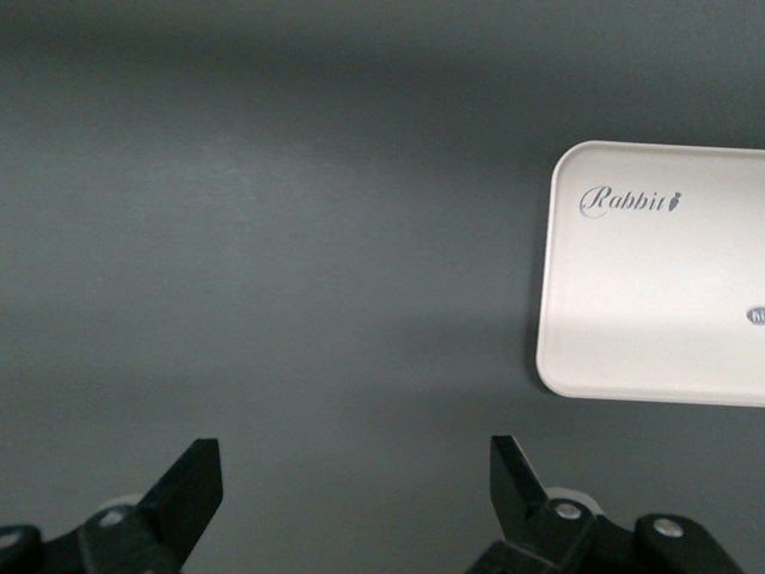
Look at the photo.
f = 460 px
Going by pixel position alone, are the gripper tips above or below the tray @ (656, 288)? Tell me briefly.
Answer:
The gripper tips appear below the tray @ (656, 288) in the shot.
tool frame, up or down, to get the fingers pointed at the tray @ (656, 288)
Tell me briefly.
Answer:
Move up.
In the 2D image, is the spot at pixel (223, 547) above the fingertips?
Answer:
No.
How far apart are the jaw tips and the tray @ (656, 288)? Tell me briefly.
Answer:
Around 36.0 cm, I'd say.
